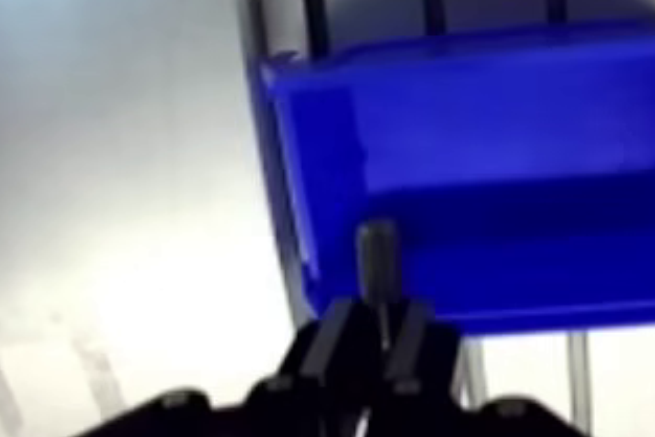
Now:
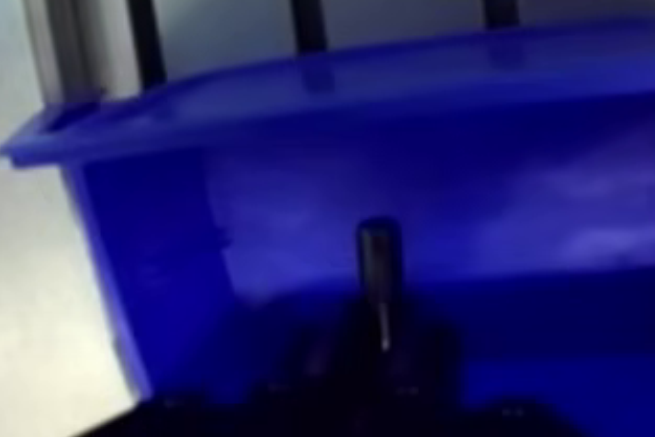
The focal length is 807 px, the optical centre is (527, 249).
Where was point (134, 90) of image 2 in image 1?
[303, 53]
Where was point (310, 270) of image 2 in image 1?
[424, 174]
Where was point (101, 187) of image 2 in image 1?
[300, 111]
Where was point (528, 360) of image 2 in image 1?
[566, 231]
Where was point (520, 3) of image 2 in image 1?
[569, 6]
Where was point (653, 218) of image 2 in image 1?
[644, 141]
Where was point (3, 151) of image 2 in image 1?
[270, 78]
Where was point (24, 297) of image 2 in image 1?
[195, 202]
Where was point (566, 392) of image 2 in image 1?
[594, 246]
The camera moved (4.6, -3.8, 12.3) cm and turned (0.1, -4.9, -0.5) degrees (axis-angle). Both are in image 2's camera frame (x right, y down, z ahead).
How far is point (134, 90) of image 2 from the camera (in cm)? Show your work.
In image 1: (303, 53)
Lens distortion: too large to triangulate
Depth by eye ~ 20.5 cm
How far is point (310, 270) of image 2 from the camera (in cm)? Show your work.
In image 1: (424, 174)
Lens distortion: small
Without the rotation = (424, 174) rotated by (-0.1, 4.9, 0.5) degrees = (494, 175)
Disparity in x = 494 - 310 = 184 px
Pixels from centre = 494 - 527 = -33 px
Depth = (focal length * move right - pixels from centre * move ahead) / disparity = (807 * 4.6 - (-33) * 12.3) / 184 = (3712.2 - (-405.9)) / 184 = 4118.1 / 184 = 22.4 cm
